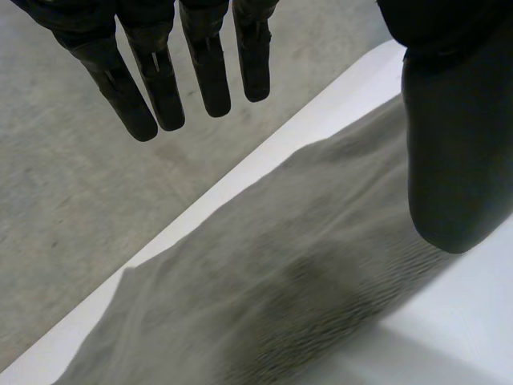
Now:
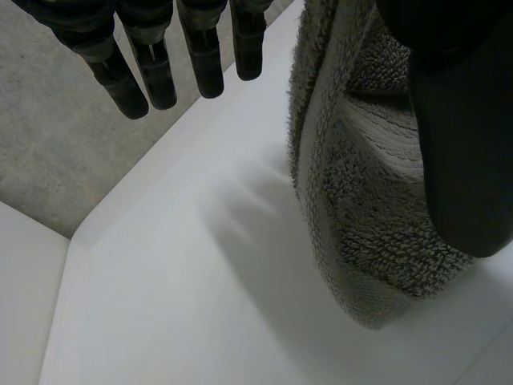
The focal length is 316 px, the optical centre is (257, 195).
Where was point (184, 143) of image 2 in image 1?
[46, 369]
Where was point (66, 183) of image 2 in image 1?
out of view
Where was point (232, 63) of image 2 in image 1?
[133, 255]
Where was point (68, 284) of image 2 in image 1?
out of view
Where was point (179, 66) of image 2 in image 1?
[72, 261]
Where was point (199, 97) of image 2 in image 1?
[92, 291]
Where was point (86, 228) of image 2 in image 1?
out of view
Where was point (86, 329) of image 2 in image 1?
out of view
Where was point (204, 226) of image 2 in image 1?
out of view
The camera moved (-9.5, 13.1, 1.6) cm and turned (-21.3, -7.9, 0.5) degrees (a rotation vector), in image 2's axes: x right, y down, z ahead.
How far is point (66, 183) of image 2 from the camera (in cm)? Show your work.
In image 1: out of view, so can't triangulate
Depth ≈ 52.9 cm
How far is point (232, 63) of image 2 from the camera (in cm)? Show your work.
In image 1: (133, 255)
Lens distortion: small
Corrected for the turn = (133, 255) rotated by (21.3, 7.9, -0.5) degrees = (181, 137)
Shift in y = 137 − 63 = 74 px
Pixels from centre = 137 − 195 = -58 px
Depth = (focal length × move down − pixels from centre × move ahead) ÷ shift = (316 × 13.1 − (-58) × 1.6) ÷ 74 = (4139.6 − (-92.8)) ÷ 74 = 4232.4 ÷ 74 = 57.2 cm
